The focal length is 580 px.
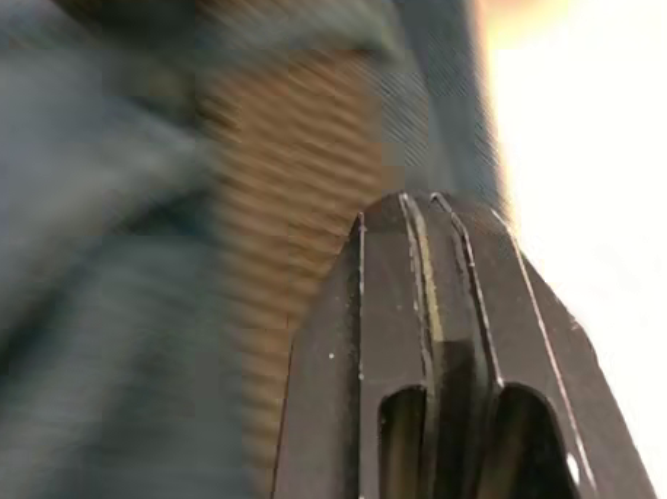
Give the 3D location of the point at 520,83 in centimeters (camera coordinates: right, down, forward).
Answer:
(5.2, -4.6, 15.4)

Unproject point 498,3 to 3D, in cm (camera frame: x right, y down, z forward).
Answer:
(5.0, -7.6, 16.8)

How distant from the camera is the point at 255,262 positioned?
0.331ft

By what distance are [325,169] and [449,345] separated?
2.09 inches

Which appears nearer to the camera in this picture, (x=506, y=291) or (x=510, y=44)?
(x=506, y=291)

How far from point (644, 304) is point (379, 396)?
0.100 metres

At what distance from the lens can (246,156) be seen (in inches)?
4.30

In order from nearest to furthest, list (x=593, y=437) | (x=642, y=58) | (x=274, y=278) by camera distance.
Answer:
(x=593, y=437), (x=274, y=278), (x=642, y=58)

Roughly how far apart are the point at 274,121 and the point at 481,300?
0.208 feet

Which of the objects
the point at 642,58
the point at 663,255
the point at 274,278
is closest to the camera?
the point at 274,278

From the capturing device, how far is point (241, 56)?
11.7cm

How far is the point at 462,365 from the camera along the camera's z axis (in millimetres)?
61

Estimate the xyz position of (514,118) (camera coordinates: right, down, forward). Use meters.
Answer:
(0.048, -0.035, 0.147)

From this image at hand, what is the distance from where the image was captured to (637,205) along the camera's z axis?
0.141m

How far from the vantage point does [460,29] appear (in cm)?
14.8

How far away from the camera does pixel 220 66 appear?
0.387ft

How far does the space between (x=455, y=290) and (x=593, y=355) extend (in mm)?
16

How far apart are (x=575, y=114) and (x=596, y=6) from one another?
51mm

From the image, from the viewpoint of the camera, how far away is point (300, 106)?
0.111 meters

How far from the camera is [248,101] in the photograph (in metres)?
0.114

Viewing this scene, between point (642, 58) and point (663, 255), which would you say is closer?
point (663, 255)

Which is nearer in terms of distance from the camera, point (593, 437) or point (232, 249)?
point (593, 437)

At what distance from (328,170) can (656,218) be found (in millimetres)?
91
